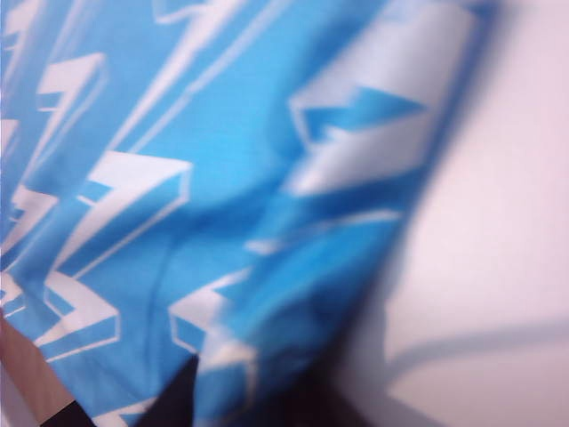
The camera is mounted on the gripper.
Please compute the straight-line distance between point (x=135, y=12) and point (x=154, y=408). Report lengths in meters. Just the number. 0.114
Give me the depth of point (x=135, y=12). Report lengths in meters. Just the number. 0.127
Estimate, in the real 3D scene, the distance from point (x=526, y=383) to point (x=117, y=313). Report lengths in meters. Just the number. 0.128
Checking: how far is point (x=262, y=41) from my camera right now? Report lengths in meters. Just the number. 0.093
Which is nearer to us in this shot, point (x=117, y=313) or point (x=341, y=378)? point (x=341, y=378)
